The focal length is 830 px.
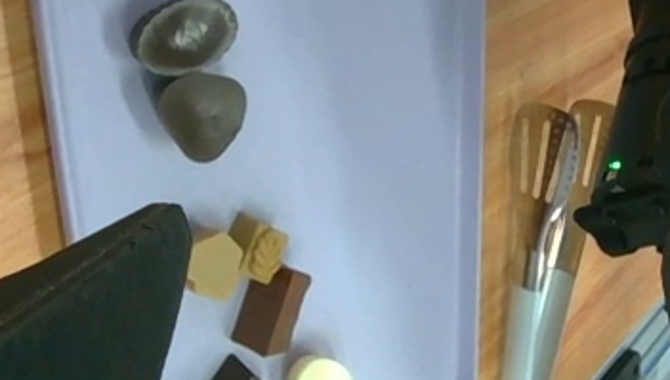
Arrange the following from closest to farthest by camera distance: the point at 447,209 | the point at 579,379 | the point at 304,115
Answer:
1. the point at 304,115
2. the point at 447,209
3. the point at 579,379

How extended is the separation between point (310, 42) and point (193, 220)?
85mm

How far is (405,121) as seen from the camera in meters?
0.39

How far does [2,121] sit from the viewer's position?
26.3 centimetres

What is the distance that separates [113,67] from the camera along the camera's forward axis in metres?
0.28

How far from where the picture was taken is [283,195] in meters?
0.35

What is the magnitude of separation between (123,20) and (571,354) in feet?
1.45

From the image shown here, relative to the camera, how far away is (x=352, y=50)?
1.170ft

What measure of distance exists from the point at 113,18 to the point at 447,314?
263 millimetres

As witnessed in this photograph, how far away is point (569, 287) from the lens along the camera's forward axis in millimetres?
505

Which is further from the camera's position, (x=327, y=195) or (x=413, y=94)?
(x=413, y=94)

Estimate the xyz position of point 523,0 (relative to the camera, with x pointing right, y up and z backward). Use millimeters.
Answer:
(106, 106, -446)

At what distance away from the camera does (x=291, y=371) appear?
0.38 metres

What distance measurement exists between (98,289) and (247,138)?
218mm

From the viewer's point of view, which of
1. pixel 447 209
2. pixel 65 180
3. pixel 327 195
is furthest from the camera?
pixel 447 209

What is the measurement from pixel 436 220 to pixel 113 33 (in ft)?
0.69

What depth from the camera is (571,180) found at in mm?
458

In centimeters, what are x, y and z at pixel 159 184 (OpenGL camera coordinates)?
(-6.2, 0.3, -30.5)

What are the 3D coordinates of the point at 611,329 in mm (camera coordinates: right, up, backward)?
(219, -110, -641)

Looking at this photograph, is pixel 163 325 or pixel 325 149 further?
pixel 325 149

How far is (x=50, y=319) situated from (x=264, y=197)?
0.24m

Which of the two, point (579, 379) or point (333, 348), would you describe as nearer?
point (333, 348)

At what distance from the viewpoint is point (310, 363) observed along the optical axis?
1.213 feet
